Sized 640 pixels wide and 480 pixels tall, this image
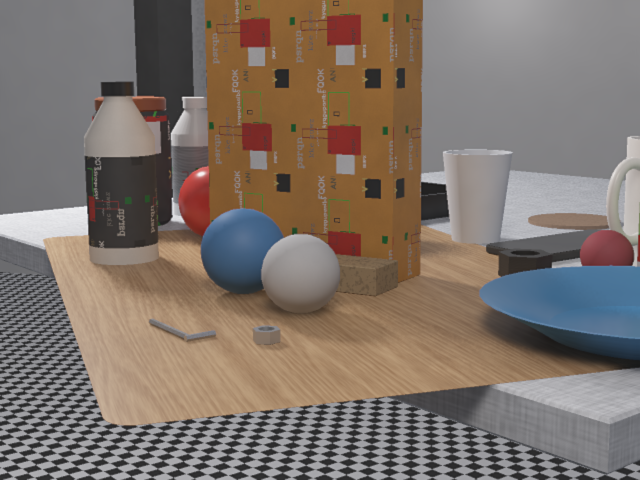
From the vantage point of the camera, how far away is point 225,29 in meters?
0.866

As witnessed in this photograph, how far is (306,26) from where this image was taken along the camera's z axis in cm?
82.1

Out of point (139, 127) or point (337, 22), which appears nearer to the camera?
point (337, 22)

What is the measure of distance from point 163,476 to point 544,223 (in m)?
1.221

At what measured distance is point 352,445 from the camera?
222.7 centimetres

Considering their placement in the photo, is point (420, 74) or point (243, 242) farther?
point (420, 74)

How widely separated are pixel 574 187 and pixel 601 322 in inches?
32.88

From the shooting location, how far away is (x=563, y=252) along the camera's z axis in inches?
35.90

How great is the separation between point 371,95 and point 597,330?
26.6cm

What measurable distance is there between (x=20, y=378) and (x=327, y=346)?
227.3cm

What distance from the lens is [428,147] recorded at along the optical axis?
138.32 inches

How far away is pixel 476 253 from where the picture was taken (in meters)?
0.953

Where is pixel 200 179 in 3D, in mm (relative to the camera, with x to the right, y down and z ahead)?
(-121, -61, 1017)

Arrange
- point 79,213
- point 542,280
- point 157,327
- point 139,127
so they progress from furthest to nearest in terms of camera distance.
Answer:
point 79,213 → point 139,127 → point 542,280 → point 157,327

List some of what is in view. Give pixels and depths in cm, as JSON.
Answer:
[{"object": "ball", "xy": [238, 249], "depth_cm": 75.2}, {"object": "coaster", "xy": [570, 221], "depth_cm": 112.2}]

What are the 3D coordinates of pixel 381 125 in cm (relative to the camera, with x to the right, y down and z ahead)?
(4.9, -9.1, 79.7)

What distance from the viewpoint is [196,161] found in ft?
3.930

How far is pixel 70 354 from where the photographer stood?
2.962m
